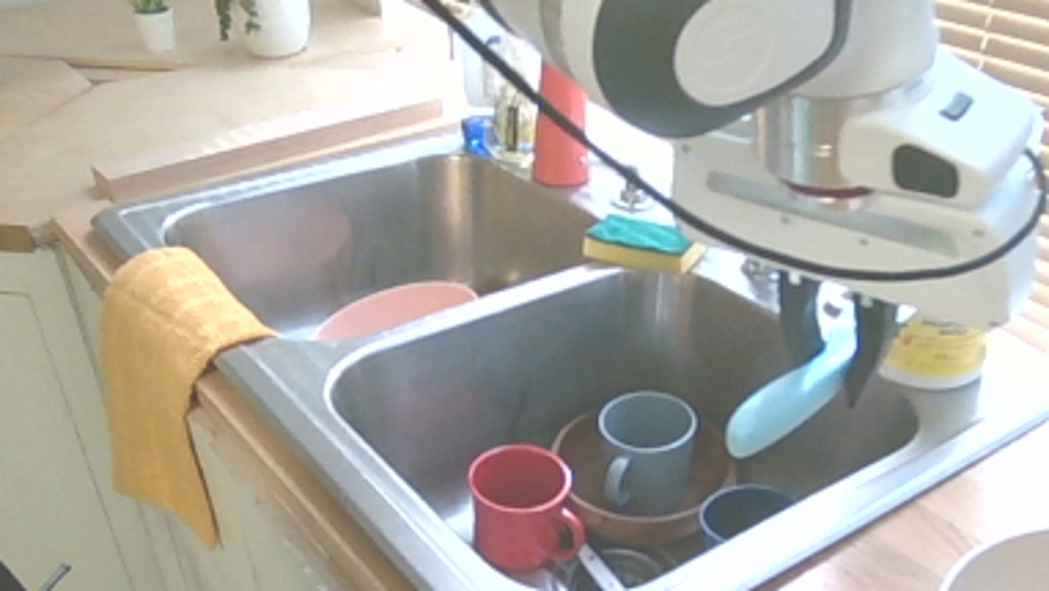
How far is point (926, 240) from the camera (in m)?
0.52
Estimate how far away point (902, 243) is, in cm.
52.6
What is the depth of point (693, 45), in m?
0.40
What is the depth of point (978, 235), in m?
0.49
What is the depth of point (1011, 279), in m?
0.50
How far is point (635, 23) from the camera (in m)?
0.39
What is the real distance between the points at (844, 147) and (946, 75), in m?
0.06
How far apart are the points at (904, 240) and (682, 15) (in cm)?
18.9
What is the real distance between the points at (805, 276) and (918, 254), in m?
0.08
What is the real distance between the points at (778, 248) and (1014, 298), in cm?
12.9
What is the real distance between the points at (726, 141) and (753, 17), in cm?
15.5
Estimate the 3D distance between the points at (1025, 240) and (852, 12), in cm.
14.1
